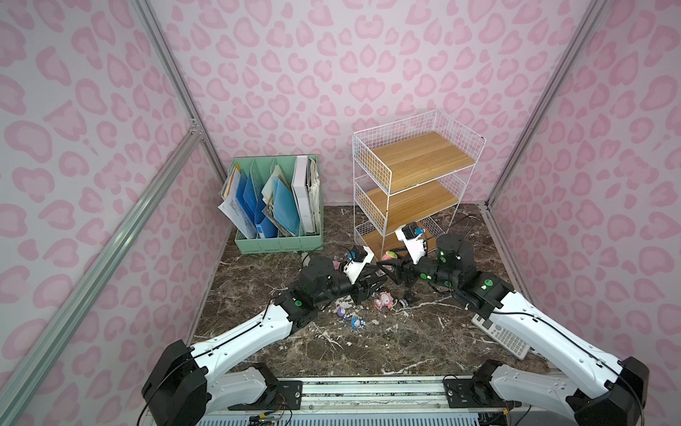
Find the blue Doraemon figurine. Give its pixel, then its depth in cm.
(356, 323), 85.9 cm
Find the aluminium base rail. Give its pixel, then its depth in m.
(285, 394), 0.747 m
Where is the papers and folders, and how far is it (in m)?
(282, 208), 0.957 m
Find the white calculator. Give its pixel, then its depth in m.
(499, 341), 0.820 m
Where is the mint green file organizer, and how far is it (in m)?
(286, 243), 1.031 m
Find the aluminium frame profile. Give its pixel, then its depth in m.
(128, 233), 0.636 m
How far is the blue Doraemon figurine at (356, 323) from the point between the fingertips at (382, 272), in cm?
24.7
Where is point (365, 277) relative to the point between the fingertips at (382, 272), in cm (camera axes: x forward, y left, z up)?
-6.5, 5.0, -0.1
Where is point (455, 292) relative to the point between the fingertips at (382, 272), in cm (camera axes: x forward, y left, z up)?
-16.5, -13.1, -1.2
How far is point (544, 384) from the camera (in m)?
0.527
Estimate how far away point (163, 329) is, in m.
0.808
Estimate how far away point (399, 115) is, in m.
0.949
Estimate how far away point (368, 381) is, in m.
0.781
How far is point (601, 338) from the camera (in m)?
0.734
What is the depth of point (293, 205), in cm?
99.4
